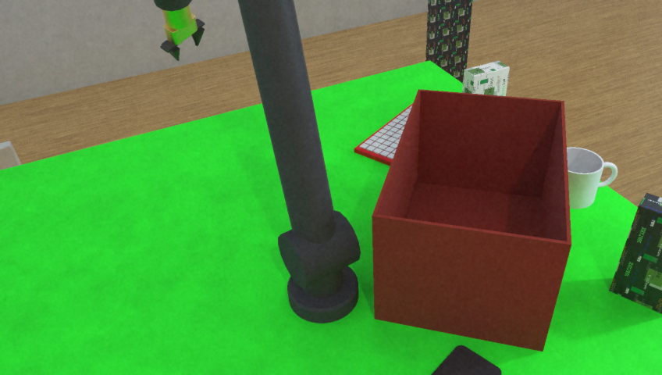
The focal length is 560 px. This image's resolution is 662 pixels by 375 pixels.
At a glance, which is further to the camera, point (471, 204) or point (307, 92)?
point (471, 204)

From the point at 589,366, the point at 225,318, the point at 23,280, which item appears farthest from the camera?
the point at 23,280

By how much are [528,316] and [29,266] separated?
0.90 meters

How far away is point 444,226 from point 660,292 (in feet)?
1.28

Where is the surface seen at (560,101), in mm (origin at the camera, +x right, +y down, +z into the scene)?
(406, -152, 993)

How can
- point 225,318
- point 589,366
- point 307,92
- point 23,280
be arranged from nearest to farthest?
point 307,92 < point 589,366 < point 225,318 < point 23,280

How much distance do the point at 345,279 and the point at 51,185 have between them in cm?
75.7

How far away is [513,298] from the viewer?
0.80 metres

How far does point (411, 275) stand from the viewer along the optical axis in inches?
32.56

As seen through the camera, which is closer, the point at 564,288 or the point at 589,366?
the point at 589,366

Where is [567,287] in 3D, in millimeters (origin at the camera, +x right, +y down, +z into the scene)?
(398, 167, 940)

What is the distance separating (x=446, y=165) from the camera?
114.3cm

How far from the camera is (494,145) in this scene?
3.555 ft

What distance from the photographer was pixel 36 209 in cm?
120.4

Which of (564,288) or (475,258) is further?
(564,288)

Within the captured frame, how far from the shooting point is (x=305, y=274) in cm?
83.4

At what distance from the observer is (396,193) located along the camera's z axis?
36.64 inches

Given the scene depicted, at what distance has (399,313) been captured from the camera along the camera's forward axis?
886 millimetres

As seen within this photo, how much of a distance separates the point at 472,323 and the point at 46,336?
69.2 cm

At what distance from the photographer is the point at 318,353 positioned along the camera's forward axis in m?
0.87

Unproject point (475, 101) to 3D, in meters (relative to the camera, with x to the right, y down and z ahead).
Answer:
(0.269, -0.160, 1.039)

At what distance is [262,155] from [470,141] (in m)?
0.49

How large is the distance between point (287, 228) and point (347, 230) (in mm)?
265
